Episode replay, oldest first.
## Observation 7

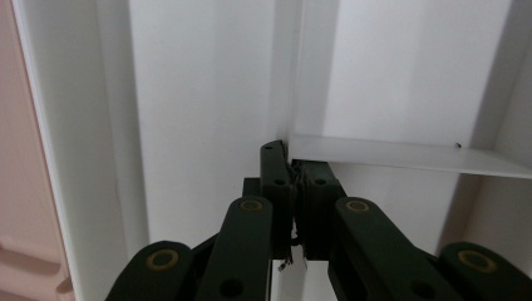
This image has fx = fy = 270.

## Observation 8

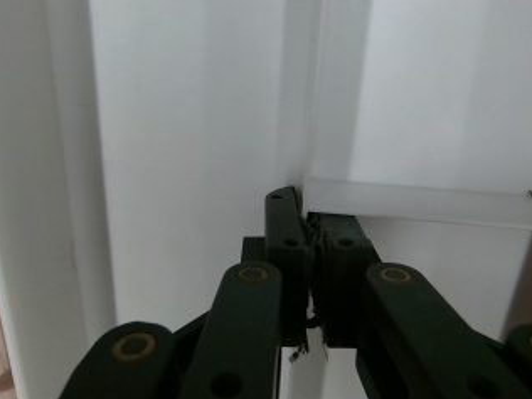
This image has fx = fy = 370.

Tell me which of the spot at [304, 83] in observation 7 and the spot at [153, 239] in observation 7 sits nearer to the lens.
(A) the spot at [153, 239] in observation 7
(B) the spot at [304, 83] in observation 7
(B)
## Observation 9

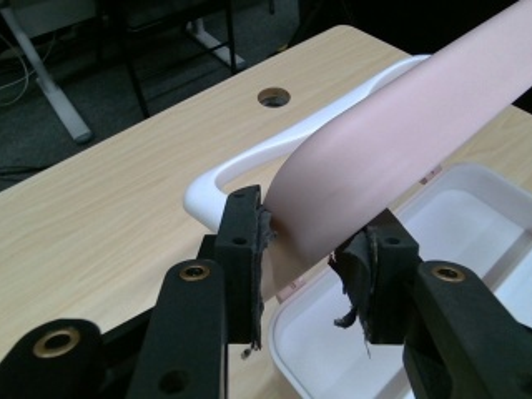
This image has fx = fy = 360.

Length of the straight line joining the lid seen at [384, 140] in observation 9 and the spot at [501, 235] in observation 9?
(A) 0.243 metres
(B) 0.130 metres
(A)
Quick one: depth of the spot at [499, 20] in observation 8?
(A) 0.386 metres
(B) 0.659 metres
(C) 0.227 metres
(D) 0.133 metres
(D)
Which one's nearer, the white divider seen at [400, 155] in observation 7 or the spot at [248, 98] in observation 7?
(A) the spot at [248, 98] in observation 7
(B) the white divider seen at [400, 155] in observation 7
(B)
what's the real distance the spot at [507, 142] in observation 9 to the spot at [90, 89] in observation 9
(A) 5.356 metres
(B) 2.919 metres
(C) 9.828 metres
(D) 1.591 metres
(D)
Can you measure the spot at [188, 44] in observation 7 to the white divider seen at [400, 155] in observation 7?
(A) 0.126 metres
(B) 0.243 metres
(A)
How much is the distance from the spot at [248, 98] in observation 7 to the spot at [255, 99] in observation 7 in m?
0.005 metres
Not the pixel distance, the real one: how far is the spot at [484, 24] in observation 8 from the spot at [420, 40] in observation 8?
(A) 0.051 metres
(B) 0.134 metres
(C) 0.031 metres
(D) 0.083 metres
(C)
